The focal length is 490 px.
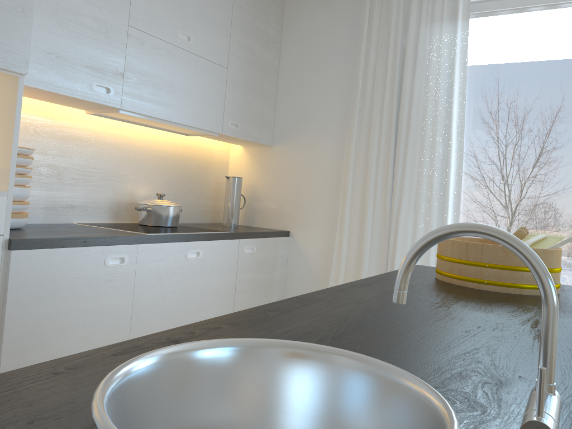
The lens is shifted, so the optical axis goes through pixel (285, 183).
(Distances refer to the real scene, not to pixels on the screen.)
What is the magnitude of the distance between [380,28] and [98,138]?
73.9 inches

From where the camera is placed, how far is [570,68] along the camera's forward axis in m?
2.76

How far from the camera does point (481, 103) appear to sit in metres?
2.99

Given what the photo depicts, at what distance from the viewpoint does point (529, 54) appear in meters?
2.88

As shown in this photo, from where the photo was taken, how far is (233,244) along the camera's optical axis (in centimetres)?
294

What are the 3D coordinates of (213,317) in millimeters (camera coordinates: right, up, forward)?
(-412, -761, 2813)

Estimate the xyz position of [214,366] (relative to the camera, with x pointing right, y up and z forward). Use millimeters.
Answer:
(-105, -269, 726)

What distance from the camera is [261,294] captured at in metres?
3.23

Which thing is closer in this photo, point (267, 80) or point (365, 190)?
point (365, 190)

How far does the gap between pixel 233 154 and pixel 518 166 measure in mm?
1987

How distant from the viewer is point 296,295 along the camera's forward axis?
3441 millimetres

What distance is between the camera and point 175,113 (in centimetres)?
275

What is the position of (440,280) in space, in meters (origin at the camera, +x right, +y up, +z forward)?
(0.50, -0.32, 1.61)

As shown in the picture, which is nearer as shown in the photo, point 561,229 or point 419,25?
point 561,229

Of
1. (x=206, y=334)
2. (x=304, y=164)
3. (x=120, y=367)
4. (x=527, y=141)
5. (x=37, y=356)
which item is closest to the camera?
(x=120, y=367)

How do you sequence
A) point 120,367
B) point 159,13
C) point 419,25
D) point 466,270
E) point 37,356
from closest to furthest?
1. point 120,367
2. point 466,270
3. point 37,356
4. point 159,13
5. point 419,25

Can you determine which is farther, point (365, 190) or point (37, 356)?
point (365, 190)

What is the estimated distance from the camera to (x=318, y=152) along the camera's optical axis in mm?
3431

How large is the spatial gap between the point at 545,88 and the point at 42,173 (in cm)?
278

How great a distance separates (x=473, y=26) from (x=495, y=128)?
0.65 metres

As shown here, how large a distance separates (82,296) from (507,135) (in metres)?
2.43

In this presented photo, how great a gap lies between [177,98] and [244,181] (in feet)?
3.67

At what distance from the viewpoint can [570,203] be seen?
8.93 ft
